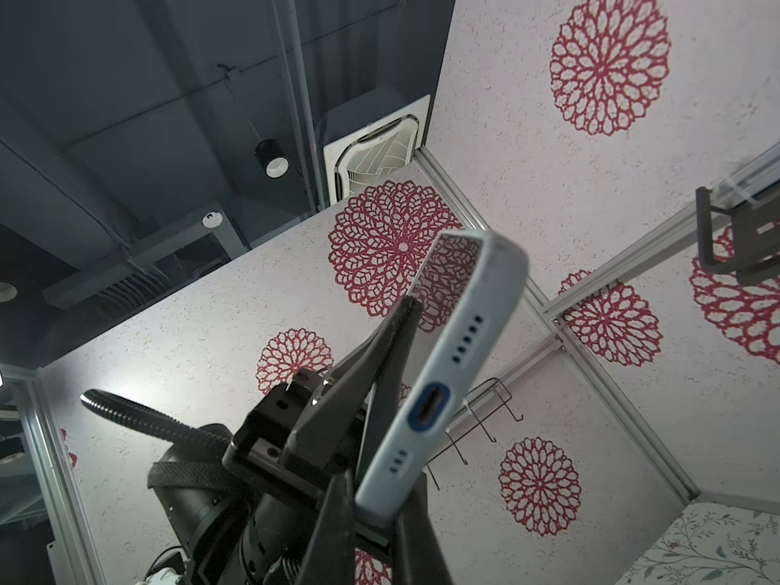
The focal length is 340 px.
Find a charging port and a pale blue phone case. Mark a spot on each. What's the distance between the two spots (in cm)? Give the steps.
Charging port: at (431, 407), depth ~ 7.5 cm
Pale blue phone case: at (444, 374), depth ~ 7.3 cm
Difference in the image plane ~ 0.8 cm
Depth difference = 7.5 - 7.3 = 0.2 cm
Straight-line distance = sqrt(difference in the image plane**2 + depth difference**2) = sqrt(0.8**2 + 0.2**2) = 0.8 cm
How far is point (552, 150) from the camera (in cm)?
62.0
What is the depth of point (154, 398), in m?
0.735
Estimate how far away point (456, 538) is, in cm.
67.5
